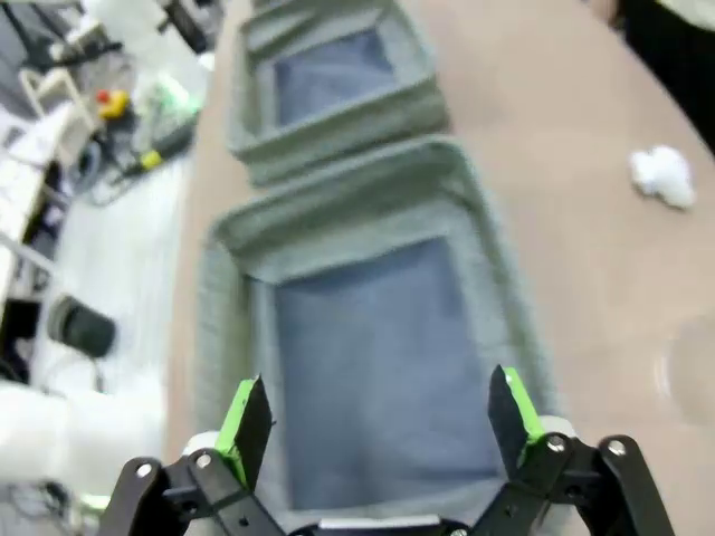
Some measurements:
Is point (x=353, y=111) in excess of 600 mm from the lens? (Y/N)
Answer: N
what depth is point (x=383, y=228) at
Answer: 352 mm, roughly.
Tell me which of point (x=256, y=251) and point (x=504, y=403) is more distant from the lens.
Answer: Farther: point (x=256, y=251)
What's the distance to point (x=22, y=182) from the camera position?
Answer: 767 mm from the camera.
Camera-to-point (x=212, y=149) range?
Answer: Maybe 500 mm.
